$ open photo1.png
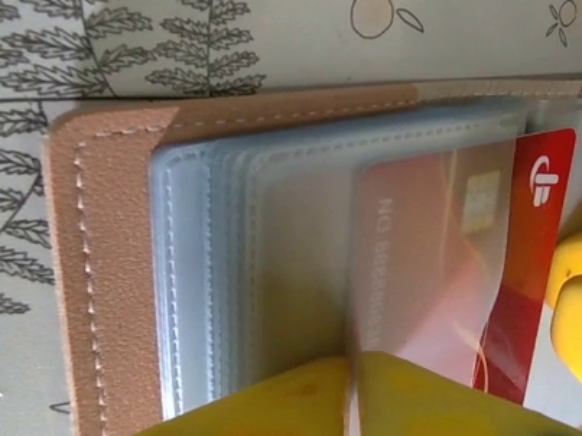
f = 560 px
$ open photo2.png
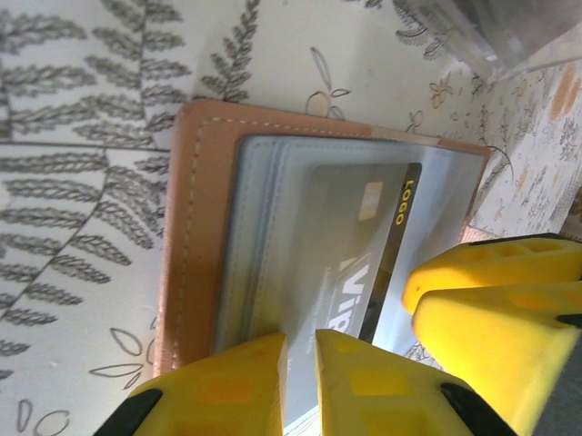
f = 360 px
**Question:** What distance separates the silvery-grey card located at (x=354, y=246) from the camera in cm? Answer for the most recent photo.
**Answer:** 10.2 cm

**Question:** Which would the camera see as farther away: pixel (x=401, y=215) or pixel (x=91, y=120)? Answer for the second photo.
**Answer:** pixel (x=401, y=215)

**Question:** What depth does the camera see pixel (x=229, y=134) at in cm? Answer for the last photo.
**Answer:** 6.5 cm

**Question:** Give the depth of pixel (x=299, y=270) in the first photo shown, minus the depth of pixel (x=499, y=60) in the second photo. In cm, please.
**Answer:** -4.7 cm

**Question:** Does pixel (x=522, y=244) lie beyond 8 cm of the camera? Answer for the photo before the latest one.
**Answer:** yes

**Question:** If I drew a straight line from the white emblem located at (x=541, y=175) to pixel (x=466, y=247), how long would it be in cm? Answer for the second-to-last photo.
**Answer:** 2.1 cm

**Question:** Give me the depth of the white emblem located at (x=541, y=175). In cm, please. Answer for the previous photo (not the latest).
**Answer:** 10.5 cm

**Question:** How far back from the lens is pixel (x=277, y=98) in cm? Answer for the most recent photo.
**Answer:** 7.8 cm

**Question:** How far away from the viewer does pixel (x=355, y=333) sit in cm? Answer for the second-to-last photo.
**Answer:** 9.5 cm

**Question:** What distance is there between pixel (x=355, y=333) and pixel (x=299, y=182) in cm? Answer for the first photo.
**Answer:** 3.1 cm

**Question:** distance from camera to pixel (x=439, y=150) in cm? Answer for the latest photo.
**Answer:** 12.2 cm

